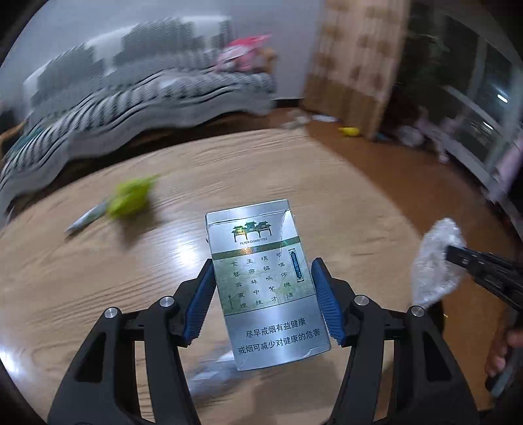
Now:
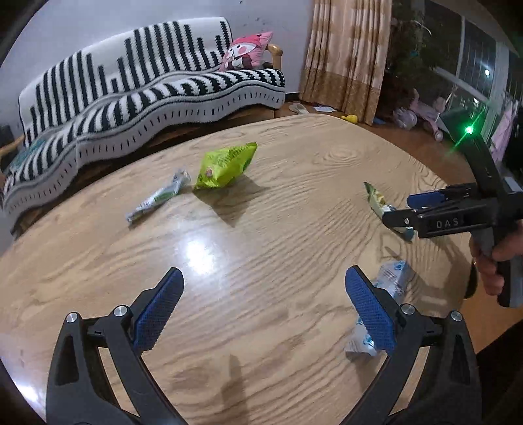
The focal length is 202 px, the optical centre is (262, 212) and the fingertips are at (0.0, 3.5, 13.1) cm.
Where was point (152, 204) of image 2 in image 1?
[80, 223]
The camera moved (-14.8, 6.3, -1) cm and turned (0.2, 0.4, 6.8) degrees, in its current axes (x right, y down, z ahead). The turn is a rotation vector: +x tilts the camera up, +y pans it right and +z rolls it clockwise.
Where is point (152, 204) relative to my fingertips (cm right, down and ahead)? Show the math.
In image 1: (80, 223)
Lens distortion: too large to triangulate
Depth by eye ≈ 24.6 cm
Right of the camera ≈ -15.0 cm
Down from the camera ≈ -1.0 cm
From the fingertips = (right, down, depth) − fingertips = (-15.0, -1.0, 24.6) − (0.0, 3.5, 13.1) = (-15.0, -4.5, 11.5) cm
If I closed now, would that point be between the fingertips? no
